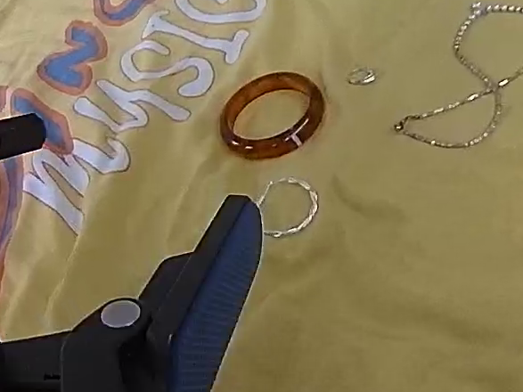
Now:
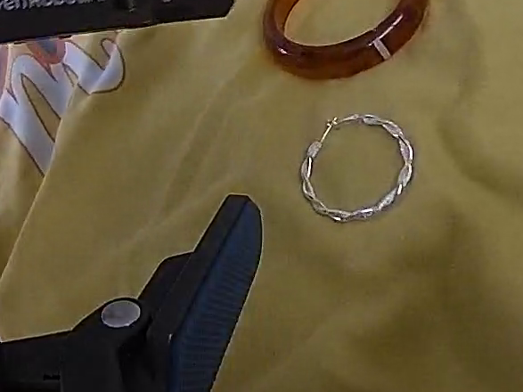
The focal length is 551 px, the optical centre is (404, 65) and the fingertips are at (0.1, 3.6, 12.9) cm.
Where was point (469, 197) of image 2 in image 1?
[348, 218]
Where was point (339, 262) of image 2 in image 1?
[278, 259]
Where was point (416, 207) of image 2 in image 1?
[319, 226]
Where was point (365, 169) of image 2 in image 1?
[290, 208]
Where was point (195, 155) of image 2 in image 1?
[185, 209]
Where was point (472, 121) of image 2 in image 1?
[350, 178]
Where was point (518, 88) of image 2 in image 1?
[377, 158]
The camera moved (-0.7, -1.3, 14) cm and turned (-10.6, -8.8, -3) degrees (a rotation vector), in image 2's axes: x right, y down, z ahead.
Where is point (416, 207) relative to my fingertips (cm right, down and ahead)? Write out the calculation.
In image 1: (319, 226)
Lens distortion: too large to triangulate
Estimated depth ~ 17.1 cm
Right of the camera = (x - centre x) * depth / focal length = (416 - 404) * 17.1 / 551 = 0.4 cm
Down from the camera = (y - centre y) * depth / focal length = (207 - 65) * 17.1 / 551 = 4.4 cm
From the fingertips = (right, down, depth) - fingertips = (0.4, 4.4, 17.1) - (0.1, 3.6, 12.9) = (0.3, 0.8, 4.2) cm
Would closing now pinch that exact spot? no
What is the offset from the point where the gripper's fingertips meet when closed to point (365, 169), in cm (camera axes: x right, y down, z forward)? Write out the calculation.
In image 1: (290, 208)
Lens distortion: too large to triangulate
Estimated depth ~ 18.4 cm
Right of the camera = (x - centre x) * depth / focal length = (365 - 404) * 18.4 / 551 = -1.3 cm
Down from the camera = (y - centre y) * depth / focal length = (169 - 65) * 18.4 / 551 = 3.5 cm
From the fingertips = (right, down, depth) - fingertips = (-1.3, 3.5, 18.4) - (0.1, 3.6, 12.9) = (-1.4, -0.1, 5.5) cm
Would closing now pinch that exact spot? no
